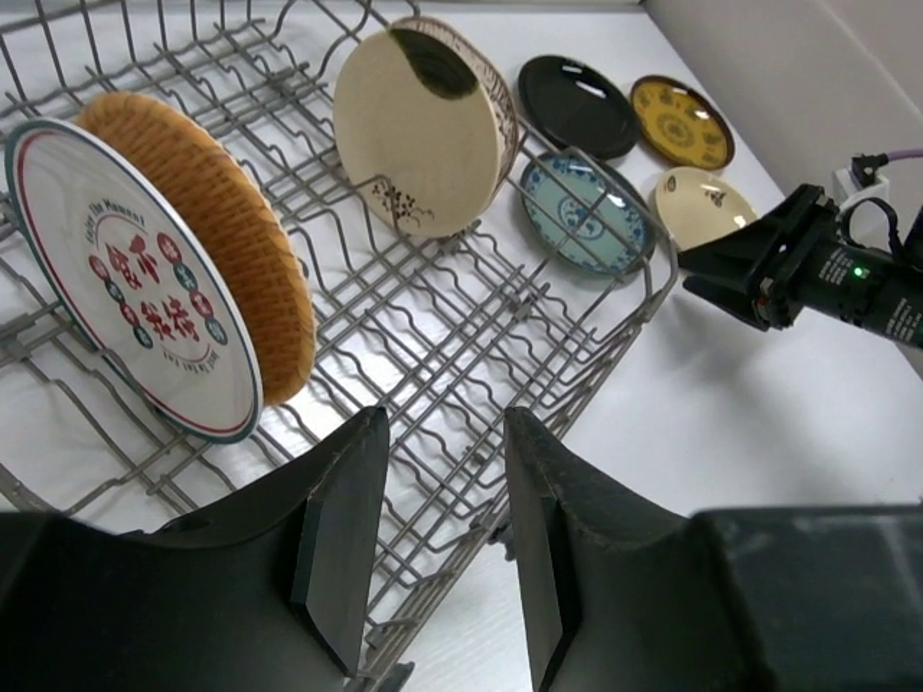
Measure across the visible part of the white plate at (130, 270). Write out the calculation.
True span ≈ 17.0 cm
Edge pixels: (25, 124), (246, 434)
Span in the image = sqrt((246 - 25)^2 + (434 - 124)^2) = 381 px
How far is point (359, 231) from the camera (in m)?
0.459
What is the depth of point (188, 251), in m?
0.241
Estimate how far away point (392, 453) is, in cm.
38.8
